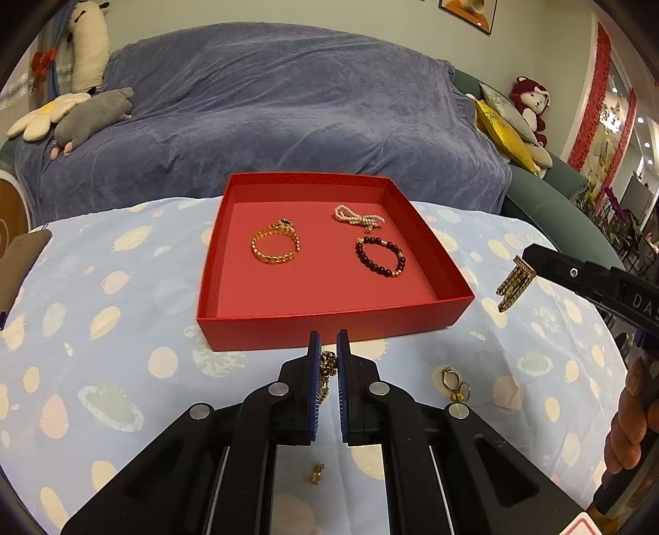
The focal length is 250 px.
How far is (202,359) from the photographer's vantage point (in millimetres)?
187

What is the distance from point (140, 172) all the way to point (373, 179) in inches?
29.08

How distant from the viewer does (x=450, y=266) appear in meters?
0.248

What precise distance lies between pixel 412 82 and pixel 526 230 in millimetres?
1080

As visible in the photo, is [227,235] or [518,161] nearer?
[227,235]

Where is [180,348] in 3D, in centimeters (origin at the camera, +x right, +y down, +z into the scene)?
(-13.1, 6.3, 18.8)

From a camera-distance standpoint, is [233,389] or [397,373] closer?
[233,389]

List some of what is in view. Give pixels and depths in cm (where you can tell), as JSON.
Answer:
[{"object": "gold band bracelet", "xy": [513, 284]}, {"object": "red tray", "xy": [330, 325], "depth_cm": 19.4}, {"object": "gold bead chain", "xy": [328, 365]}, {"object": "gold chain bracelet", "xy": [274, 246]}, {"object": "blue-covered sofa", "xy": [268, 111], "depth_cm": 78.2}, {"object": "dark bead bracelet", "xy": [380, 256]}]

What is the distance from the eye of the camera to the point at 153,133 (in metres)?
0.595

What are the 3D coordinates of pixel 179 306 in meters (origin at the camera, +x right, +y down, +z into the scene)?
(-0.147, 0.029, 0.217)

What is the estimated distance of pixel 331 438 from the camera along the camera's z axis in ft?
0.531

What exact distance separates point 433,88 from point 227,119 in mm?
1131

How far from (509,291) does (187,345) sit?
252 millimetres

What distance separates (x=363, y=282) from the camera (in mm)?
278

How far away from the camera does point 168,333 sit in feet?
0.639

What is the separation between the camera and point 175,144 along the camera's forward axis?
0.606 m

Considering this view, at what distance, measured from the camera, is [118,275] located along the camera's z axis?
222 millimetres

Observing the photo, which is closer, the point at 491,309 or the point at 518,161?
the point at 491,309
